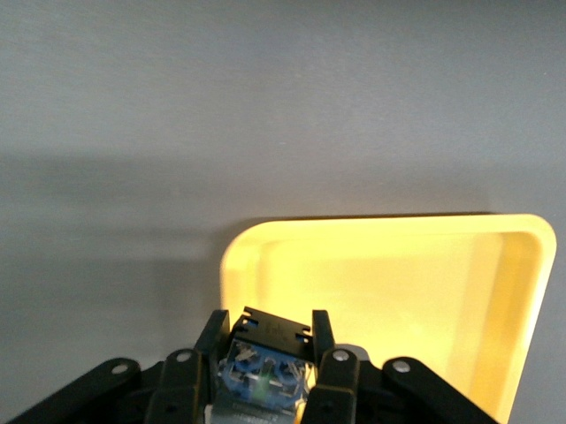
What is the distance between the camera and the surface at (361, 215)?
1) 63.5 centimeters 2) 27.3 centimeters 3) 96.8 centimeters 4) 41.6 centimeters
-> 2
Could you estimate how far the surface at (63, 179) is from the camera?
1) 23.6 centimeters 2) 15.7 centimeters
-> 1
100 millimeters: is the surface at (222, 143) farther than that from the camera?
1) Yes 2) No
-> 1
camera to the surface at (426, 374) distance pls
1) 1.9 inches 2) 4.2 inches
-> 2
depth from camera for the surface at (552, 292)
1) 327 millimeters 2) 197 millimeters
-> 1
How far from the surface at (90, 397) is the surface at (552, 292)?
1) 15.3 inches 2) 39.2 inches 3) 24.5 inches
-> 1
